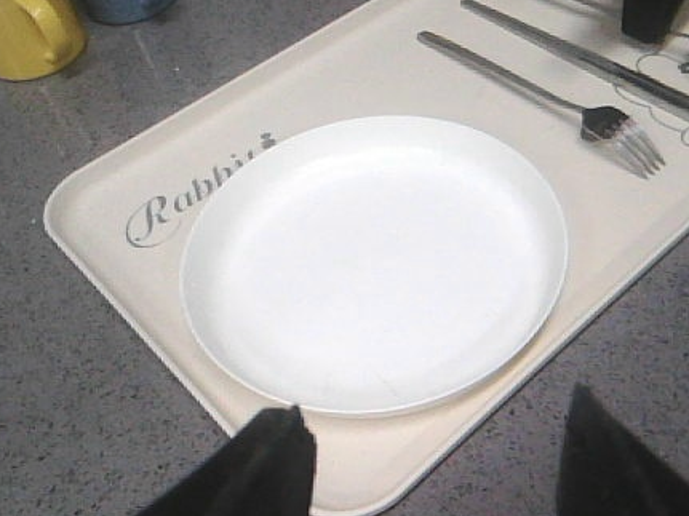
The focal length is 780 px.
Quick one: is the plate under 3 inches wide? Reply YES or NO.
NO.
